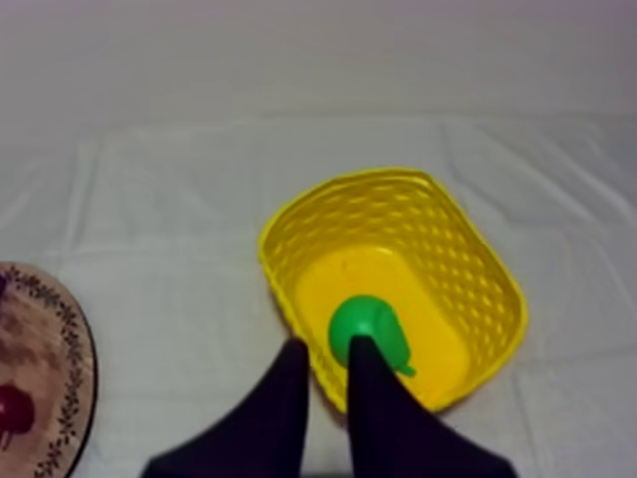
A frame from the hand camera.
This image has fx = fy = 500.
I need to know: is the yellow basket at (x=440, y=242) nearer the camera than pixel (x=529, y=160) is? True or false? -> True.
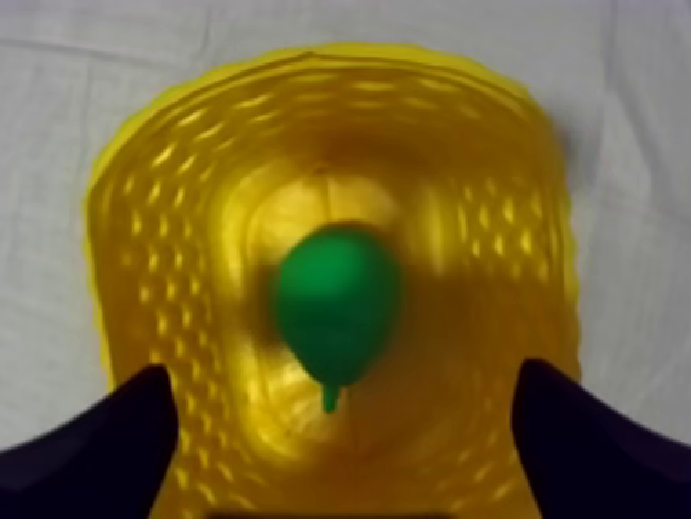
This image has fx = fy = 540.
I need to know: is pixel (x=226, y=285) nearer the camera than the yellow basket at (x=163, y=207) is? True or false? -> False.
